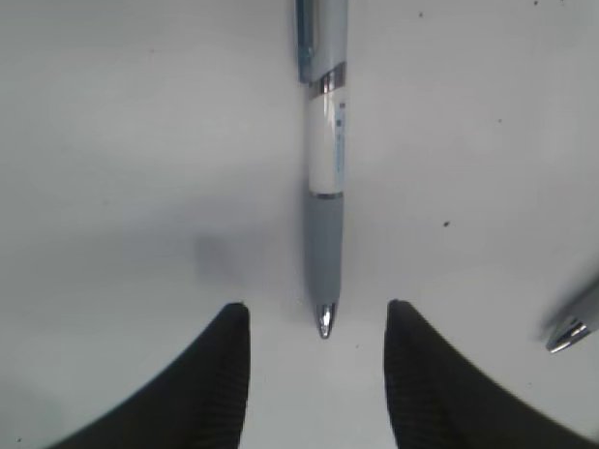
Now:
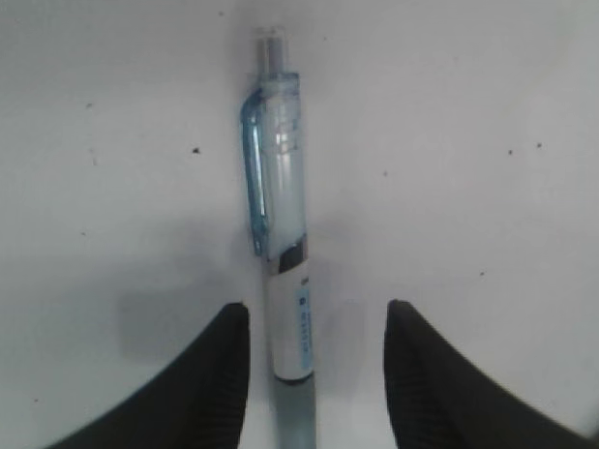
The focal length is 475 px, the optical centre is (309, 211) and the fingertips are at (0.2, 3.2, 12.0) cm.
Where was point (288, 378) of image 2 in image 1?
[322, 193]
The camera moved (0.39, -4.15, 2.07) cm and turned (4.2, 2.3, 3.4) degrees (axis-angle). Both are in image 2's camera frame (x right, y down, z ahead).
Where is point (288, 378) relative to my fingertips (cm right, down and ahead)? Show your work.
In image 1: (322, 193)
Lens distortion: small
With the camera's turn undone = (322, 193) rotated by (-4.2, -2.3, -3.4) degrees = (303, 228)
Parallax in y = 228 - 378 = -150 px
Pixels from centre = 228 - 211 = 17 px
Depth = (focal length * move down - pixels from centre * move ahead) / parallax = (475 * (-4.15) - 17 * 2.07) / (-150) = (-1971.25 - 35.19) / (-150) = -2006.44 / (-150) = 13.4 cm
Right of the camera = (x - centre x) * depth / focal length = (288 - 309) * 13.4 / 475 = -0.6 cm
Down from the camera = (y - centre y) * depth / focal length = (378 - 211) * 13.4 / 475 = 4.7 cm
From the fingertips = (right, down, depth) - fingertips = (-0.6, 4.7, 13.4) - (0.2, 3.2, 12.0) = (-0.8, 1.5, 1.4) cm
Would closing now pinch that exact spot? no
